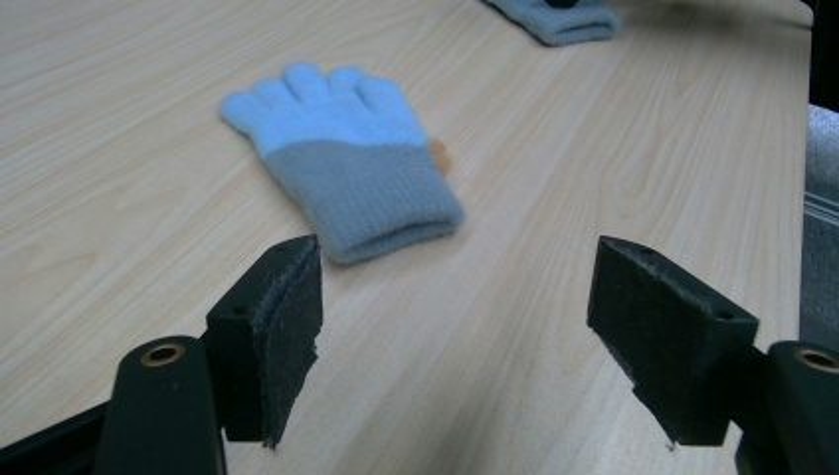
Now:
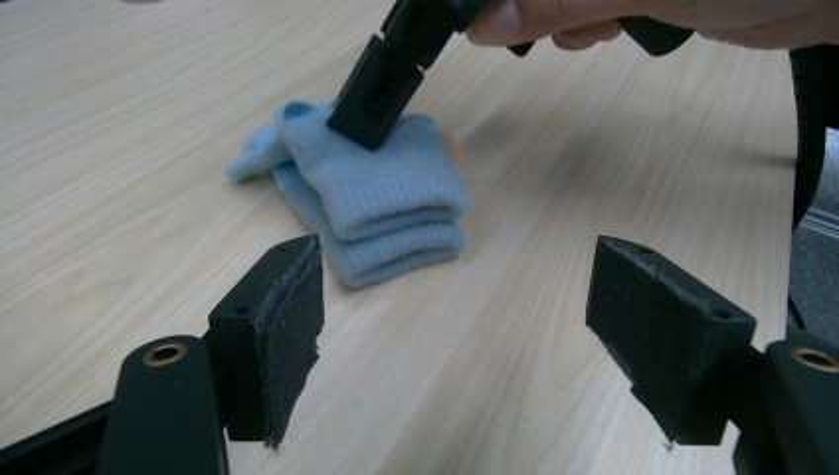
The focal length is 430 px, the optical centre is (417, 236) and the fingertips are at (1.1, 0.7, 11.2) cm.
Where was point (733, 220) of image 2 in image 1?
[744, 196]
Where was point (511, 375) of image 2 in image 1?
[514, 360]
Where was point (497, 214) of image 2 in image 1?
[497, 187]
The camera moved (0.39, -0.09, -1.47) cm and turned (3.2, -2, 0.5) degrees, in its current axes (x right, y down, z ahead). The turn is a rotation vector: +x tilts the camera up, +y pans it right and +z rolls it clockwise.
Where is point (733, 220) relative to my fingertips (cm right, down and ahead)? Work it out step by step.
In image 1: (744, 196)
Lens distortion: small
Without the rotation = (744, 196) rotated by (-3.2, 2, -0.5) degrees = (767, 216)
Disparity in x = 767 - 733 = 34 px
Pixels from centre = 767 - 417 = 350 px
Depth = (focal length * move right - pixels from centre * move ahead) / disparity = (430 * 0.39 - 350 * (-1.47)) / 34 = (167.7 - (-514.5)) / 34 = 682.2 / 34 = 20.1 cm
Right of the camera = (x - centre x) * depth / focal length = (733 - 417) * 20.1 / 430 = 14.8 cm
Down from the camera = (y - centre y) * depth / focal length = (220 - 236) * 20.1 / 430 = -0.7 cm
From the fingertips = (right, down, depth) - fingertips = (14.8, -0.7, 20.1) - (1.1, 0.7, 11.2) = (13.7, -1.4, 8.9) cm
Between the fingers? no
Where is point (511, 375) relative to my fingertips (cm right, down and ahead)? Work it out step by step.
In image 1: (514, 360)
Lens distortion: small
Without the rotation = (514, 360) rotated by (-3.2, 2, -0.5) degrees = (533, 387)
Disparity in x = 533 - 511 = 22 px
Pixels from centre = 533 - 417 = 116 px
Depth = (focal length * move right - pixels from centre * move ahead) / disparity = (430 * 0.39 - 116 * (-1.47)) / 22 = (167.7 - (-170.52)) / 22 = 338.22 / 22 = 15.4 cm
Right of the camera = (x - centre x) * depth / focal length = (511 - 417) * 15.4 / 430 = 3.4 cm
Down from the camera = (y - centre y) * depth / focal length = (375 - 236) * 15.4 / 430 = 5.0 cm
From the fingertips = (right, down, depth) - fingertips = (3.4, 5.0, 15.4) - (1.1, 0.7, 11.2) = (2.3, 4.3, 4.2) cm
Between the fingers? no
